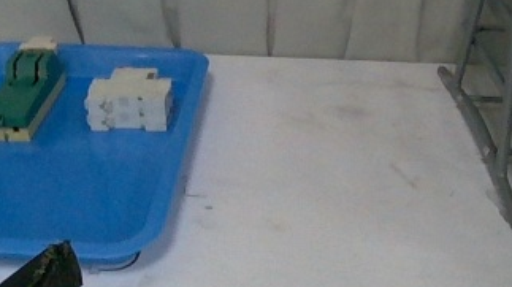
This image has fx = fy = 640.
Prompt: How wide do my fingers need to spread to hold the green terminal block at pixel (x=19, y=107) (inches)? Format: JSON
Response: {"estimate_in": 2.0}

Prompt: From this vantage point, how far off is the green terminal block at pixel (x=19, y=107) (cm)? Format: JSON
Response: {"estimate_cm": 59.5}

